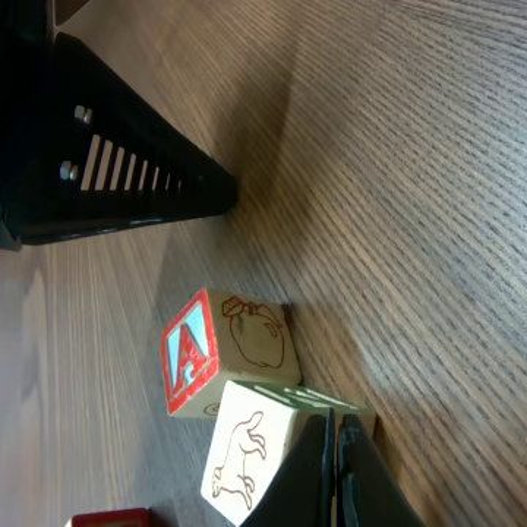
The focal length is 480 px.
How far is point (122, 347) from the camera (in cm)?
25.0
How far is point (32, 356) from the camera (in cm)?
37.3
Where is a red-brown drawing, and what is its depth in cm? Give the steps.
Position in the image: (246, 444)
Edges: (231, 493), (253, 414)
Size in pixels = √((253 − 231)² + (493 − 414)²) = 82 px
Real size ≈ 1.9 cm
Depth = focal length × real size ÷ size in pixels = 480 × 1.9 ÷ 82 = 11.1 cm
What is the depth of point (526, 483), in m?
0.094
